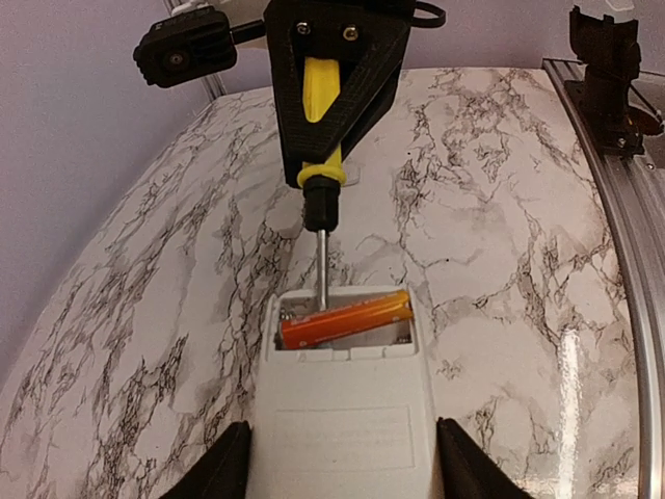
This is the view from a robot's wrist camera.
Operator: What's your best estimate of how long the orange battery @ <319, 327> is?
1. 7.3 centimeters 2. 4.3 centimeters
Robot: 2.
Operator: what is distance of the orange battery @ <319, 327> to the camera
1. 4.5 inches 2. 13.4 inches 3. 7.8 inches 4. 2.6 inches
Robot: 1.
